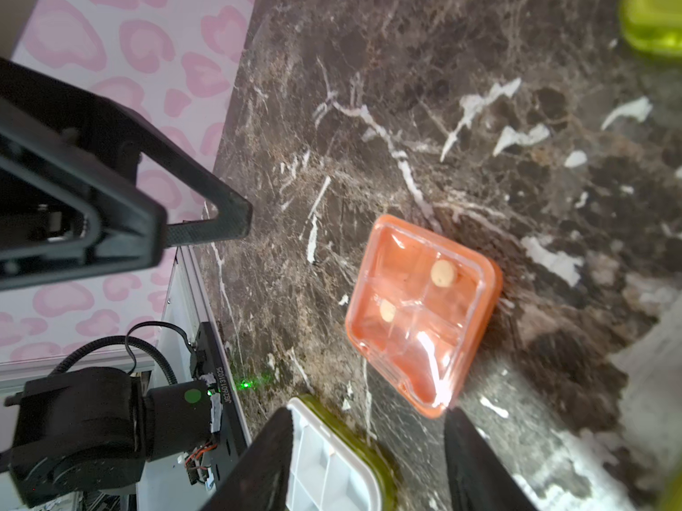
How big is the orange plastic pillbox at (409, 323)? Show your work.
Physical span ≈ 6.8 cm
Endpoints: (387, 379), (445, 238)
Span in the image = sqrt((445 - 387)^2 + (379 - 238)^2) = 152 px
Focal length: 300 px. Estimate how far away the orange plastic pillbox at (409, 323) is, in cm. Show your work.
Distance from the camera = focal length * physical span / span in the image = 300 * 6.8 / 152 = 13.4 cm
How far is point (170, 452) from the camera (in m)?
0.289
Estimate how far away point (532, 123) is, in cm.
12.1
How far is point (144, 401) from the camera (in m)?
0.295
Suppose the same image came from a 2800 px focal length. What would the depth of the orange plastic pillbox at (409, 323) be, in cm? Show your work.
Distance from the camera = focal length * physical span / span in the image = 2800 * 6.8 / 152 = 125.3 cm
